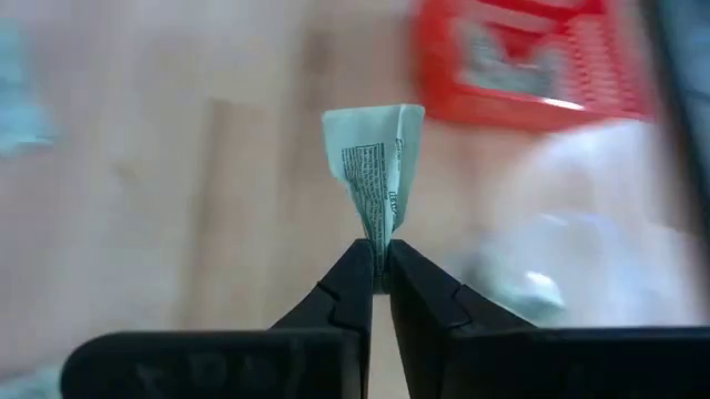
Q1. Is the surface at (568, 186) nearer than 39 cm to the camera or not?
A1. Yes

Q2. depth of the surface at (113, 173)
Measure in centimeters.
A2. Approximately 17.0 cm

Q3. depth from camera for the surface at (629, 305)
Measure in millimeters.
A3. Approximately 261 mm

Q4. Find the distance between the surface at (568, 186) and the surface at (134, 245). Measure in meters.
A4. Approximately 0.285 m

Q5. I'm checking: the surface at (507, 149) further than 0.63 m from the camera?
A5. No

